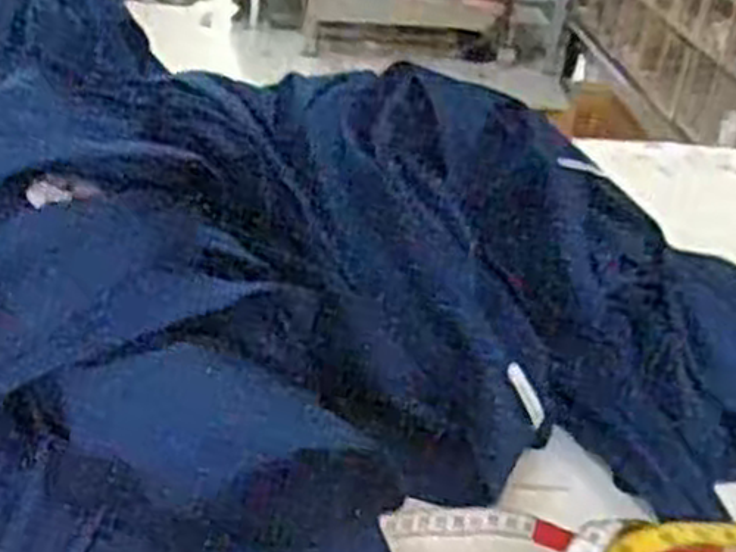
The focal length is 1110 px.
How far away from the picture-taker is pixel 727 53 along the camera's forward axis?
2.717m

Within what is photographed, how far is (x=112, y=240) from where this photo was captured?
2.033 feet

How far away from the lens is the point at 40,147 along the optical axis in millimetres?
682

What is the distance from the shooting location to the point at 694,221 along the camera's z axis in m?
1.064

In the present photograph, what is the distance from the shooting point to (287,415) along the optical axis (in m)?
0.583

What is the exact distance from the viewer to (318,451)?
58.0cm

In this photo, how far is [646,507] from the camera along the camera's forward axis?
679 millimetres

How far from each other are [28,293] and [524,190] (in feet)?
1.171

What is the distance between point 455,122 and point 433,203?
61mm

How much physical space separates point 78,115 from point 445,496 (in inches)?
13.23

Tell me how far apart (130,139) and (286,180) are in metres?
0.105

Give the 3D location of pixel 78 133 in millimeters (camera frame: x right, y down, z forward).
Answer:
(-186, -92, 703)

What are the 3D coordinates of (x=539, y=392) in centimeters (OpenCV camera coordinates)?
(10.4, 7.3, 70.9)

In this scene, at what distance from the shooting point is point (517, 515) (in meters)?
0.636

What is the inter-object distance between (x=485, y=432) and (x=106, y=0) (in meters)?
1.023

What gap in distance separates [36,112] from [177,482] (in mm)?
280

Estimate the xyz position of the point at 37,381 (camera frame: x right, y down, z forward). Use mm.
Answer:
(-173, 55, 562)

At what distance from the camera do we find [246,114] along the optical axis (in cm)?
76.8
